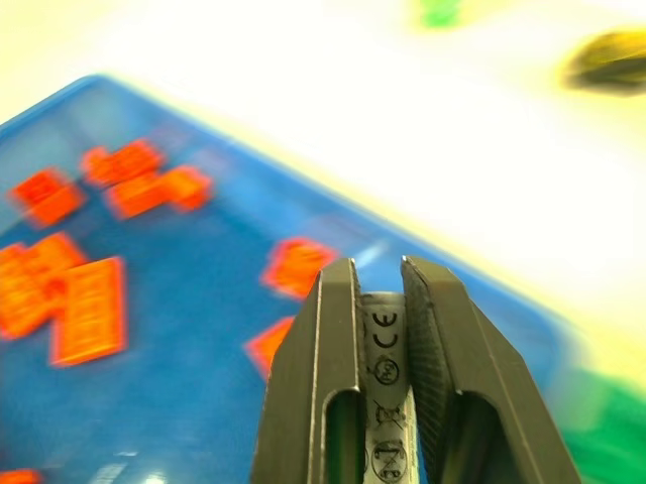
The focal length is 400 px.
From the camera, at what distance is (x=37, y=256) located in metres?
0.260

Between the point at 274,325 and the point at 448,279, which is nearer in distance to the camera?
the point at 448,279

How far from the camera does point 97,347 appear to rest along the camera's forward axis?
22.5 centimetres

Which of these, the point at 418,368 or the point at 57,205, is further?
the point at 57,205

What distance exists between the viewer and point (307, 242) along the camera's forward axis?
0.819ft

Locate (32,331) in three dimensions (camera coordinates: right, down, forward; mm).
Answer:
(-170, 53, 235)

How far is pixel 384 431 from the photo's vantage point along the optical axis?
82 mm

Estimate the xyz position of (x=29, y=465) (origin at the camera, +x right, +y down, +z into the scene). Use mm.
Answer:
(-144, 112, 197)

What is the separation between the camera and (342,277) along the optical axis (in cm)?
7.9

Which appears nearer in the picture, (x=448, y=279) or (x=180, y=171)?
(x=448, y=279)

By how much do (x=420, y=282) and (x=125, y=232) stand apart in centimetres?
24.8

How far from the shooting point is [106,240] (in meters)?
0.270

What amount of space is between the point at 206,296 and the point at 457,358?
0.202 meters

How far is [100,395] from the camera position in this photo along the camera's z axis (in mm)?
213

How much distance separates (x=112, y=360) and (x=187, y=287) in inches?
2.25

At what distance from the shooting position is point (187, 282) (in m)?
0.248

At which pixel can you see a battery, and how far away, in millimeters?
(383, 392), 82 millimeters

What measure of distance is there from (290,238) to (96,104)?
7.75 inches
